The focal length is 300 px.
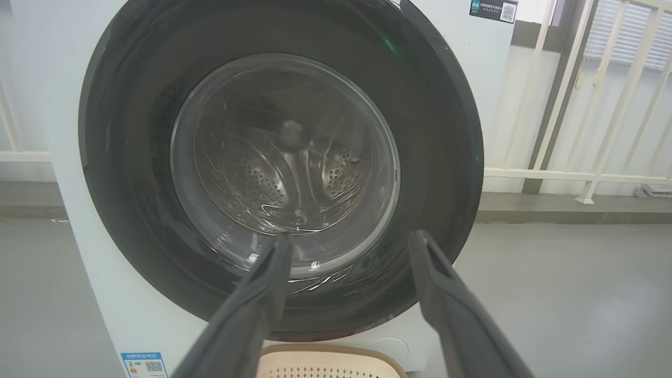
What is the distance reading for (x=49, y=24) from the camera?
32.2 centimetres

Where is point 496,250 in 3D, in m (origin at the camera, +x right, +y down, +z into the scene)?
(0.644, 0.249, 1.148)

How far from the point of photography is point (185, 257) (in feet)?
1.380

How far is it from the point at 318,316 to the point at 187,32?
0.409 meters

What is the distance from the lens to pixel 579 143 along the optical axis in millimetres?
1455

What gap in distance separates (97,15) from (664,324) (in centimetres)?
144.4

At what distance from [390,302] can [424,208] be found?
5.80 inches

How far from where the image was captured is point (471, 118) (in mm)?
321

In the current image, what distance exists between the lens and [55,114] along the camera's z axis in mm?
356

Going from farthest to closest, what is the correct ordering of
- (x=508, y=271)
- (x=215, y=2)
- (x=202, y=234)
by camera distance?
1. (x=508, y=271)
2. (x=202, y=234)
3. (x=215, y=2)

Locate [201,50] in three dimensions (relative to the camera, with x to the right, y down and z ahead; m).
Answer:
(-0.147, -0.152, 0.329)

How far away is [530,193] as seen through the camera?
5.330 feet

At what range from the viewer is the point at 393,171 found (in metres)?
0.408

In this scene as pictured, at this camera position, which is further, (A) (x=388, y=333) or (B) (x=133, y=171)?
(A) (x=388, y=333)

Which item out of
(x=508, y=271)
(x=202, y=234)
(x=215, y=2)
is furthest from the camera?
(x=508, y=271)

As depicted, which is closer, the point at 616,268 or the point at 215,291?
the point at 215,291

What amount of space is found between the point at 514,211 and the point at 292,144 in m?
1.397

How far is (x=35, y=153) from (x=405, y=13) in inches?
52.42

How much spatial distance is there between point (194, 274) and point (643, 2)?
73.31 inches

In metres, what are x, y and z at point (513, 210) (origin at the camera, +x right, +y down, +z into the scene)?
(0.893, 0.107, 1.440)

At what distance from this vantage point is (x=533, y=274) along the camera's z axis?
3.272ft

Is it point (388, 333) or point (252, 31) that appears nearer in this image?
point (252, 31)

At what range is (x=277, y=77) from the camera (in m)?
0.374
